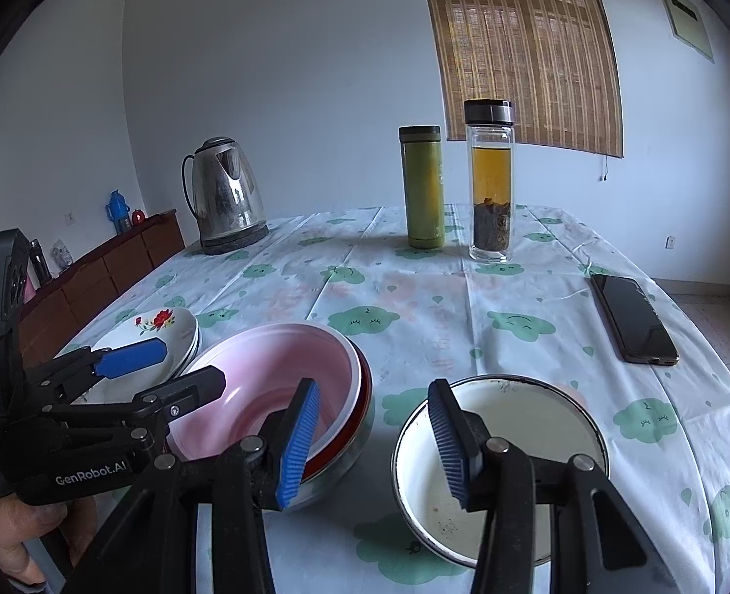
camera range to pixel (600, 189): 136.7 cm
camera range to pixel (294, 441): 8.1 cm
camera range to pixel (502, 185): 33.8 cm
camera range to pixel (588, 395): 17.4 cm
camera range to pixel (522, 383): 14.6 cm
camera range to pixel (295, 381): 19.6 cm
